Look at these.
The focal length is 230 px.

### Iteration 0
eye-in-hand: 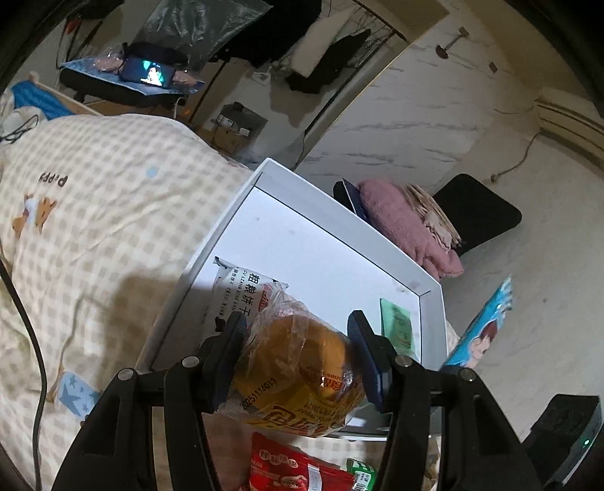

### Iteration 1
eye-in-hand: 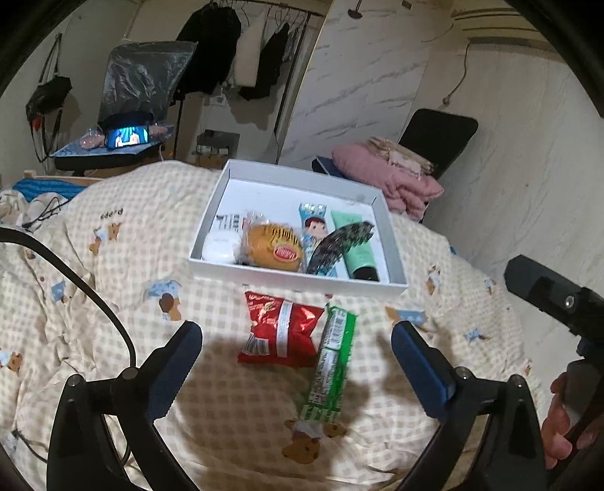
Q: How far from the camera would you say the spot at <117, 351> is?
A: 181 mm
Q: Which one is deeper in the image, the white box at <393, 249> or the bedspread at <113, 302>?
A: the white box
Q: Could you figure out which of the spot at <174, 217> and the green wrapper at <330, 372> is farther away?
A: the spot at <174, 217>
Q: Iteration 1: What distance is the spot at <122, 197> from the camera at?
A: 291 mm
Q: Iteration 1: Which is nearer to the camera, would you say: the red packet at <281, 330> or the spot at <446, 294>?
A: the red packet at <281, 330>
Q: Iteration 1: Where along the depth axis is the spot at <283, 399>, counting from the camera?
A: 188 mm
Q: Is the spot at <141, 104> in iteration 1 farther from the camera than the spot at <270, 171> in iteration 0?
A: yes
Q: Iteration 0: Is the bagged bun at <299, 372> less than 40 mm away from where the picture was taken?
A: no
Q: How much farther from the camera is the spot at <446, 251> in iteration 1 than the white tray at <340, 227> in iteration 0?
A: 181 mm
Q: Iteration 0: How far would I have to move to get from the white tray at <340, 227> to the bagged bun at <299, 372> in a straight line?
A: 181 mm
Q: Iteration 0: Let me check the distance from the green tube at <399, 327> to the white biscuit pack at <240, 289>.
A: 170 mm
